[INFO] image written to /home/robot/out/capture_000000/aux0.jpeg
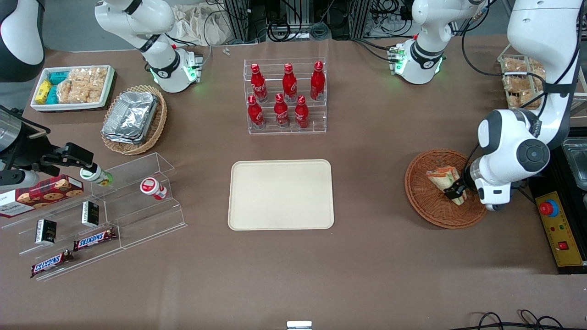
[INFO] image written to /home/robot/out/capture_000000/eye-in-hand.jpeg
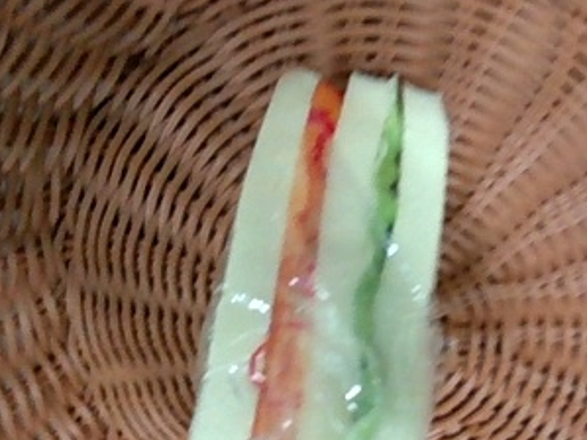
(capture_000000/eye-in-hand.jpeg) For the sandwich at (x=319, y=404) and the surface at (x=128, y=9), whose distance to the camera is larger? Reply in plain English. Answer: I think the surface at (x=128, y=9).
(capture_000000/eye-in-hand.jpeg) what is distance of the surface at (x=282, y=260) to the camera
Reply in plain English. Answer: Looks like 182 millimeters.
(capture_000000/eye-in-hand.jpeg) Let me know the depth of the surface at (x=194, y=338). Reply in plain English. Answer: About 258 millimeters.
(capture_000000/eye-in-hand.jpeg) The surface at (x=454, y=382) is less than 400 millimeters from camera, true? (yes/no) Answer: Yes
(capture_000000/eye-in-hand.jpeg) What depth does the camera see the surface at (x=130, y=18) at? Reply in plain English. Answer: That's 230 millimeters.
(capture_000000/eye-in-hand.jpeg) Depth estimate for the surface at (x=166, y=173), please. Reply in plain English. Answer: About 247 millimeters from the camera.
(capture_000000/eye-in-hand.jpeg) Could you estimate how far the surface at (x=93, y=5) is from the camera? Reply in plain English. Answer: I'd estimate 219 millimeters.
